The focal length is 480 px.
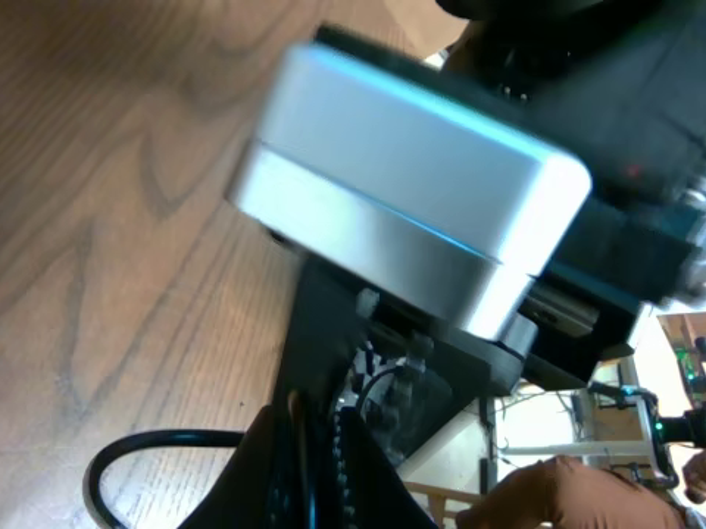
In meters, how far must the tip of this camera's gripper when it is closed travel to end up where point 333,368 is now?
0.028

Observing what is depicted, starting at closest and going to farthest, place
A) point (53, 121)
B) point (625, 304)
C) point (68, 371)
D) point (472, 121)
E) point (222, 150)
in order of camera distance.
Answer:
1. point (472, 121)
2. point (625, 304)
3. point (68, 371)
4. point (53, 121)
5. point (222, 150)

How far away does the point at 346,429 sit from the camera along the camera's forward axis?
8.2cm

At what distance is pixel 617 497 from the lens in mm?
1184

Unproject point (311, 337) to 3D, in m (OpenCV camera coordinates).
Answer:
(-0.011, 0.018, 0.120)

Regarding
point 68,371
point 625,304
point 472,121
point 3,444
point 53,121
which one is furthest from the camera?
point 53,121

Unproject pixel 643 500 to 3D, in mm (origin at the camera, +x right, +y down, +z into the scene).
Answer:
(697, 570, 1205)

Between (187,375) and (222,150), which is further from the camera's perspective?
(222,150)

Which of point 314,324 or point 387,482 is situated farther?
point 314,324

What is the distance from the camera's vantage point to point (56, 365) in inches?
9.10

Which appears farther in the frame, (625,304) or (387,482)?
(625,304)

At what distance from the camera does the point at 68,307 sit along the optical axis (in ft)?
0.799

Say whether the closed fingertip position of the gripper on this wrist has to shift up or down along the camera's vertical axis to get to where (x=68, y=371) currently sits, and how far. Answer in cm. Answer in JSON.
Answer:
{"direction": "down", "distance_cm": 2.2}

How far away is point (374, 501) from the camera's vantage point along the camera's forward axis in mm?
61

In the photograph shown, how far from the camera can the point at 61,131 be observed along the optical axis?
267 mm

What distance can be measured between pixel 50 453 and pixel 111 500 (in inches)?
1.59

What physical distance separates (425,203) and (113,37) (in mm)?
345

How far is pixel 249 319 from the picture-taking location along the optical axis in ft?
1.140

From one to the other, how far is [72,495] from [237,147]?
0.895 feet

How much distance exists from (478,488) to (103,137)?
2423mm

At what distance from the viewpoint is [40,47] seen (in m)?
0.270

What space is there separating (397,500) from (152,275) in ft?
0.873

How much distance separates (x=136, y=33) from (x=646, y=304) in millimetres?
362

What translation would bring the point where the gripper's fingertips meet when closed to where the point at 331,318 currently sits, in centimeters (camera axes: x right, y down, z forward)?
(0.4, -2.0, 2.4)

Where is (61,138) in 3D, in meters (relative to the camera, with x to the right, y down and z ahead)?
(-0.172, -0.074, 0.266)

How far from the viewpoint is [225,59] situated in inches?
16.11

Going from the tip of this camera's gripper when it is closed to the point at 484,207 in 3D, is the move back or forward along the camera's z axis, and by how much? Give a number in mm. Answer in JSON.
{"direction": "back", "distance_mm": 37}
